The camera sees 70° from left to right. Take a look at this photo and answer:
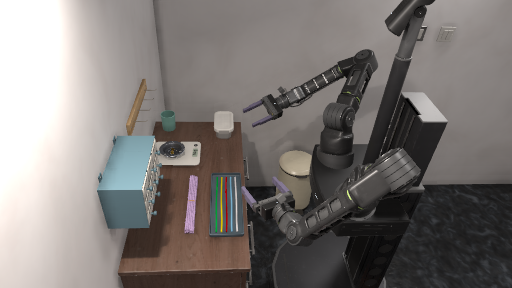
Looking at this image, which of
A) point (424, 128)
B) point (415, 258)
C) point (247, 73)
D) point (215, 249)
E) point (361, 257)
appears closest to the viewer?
point (424, 128)

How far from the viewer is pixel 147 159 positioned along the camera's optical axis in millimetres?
1159

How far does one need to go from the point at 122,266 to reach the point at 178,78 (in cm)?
120.2

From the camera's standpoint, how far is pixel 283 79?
2.209 m

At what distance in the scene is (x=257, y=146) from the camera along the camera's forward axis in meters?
2.510

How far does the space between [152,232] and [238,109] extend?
112.1cm

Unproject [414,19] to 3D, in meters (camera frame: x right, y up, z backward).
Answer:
(0.467, 0.367, -1.088)

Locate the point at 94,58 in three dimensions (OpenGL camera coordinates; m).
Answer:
(-0.449, 0.238, -1.027)

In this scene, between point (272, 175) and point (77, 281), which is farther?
point (272, 175)

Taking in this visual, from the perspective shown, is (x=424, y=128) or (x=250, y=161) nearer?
(x=424, y=128)

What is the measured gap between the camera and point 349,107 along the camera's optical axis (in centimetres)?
150.1

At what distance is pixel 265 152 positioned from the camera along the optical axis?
2.548 metres

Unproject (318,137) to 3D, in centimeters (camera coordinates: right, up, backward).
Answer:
(42.3, 4.4, -250.0)

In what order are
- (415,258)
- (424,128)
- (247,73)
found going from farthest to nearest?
1. (415,258)
2. (247,73)
3. (424,128)

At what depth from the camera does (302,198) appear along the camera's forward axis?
2477mm

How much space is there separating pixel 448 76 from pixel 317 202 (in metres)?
1.414

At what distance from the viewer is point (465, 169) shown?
2788mm

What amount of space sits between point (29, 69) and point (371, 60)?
4.324 ft

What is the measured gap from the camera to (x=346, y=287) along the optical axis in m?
1.850

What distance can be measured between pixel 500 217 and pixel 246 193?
2.283 m

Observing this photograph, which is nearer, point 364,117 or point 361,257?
point 361,257

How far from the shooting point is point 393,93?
123.0 centimetres

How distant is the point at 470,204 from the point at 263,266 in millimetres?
1640
